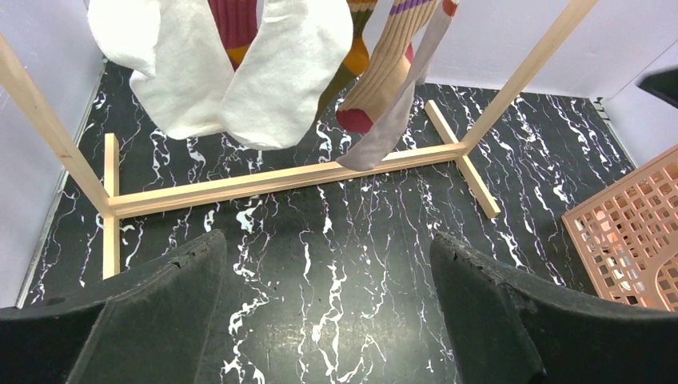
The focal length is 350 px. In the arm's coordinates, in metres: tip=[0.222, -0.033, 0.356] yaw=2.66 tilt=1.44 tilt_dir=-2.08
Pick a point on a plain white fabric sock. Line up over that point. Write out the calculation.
Plain white fabric sock: pixel (300, 47)
Where the gripper would land: (273, 350)
Gap right in the image: about -0.016 m, ignoring height (the point only appears right of the landing spot because of the viewpoint)
Gap up in the image: about 0.181 m
Image right, in the arm's axes = (cos(yaw), sin(yaw)) = (cos(2.66), sin(2.66)) = (-0.886, 0.463)
Image up, in the arm's axes = (-sin(yaw), cos(yaw)) = (-0.463, -0.886)
Move = gap right * image right + gap up * image up = -0.016 * (-0.886, 0.463) + 0.181 * (-0.463, -0.886) = (-0.070, -0.168) m
Target = tip + move = (0.222, -0.033) + (-0.070, -0.168) = (0.152, -0.201) m
Length of the move = sqrt((-0.070)^2 + (-0.168)^2) = 0.182 m
Lined up before moving (within 0.02 m)? 0.182 >= 0.02, so no
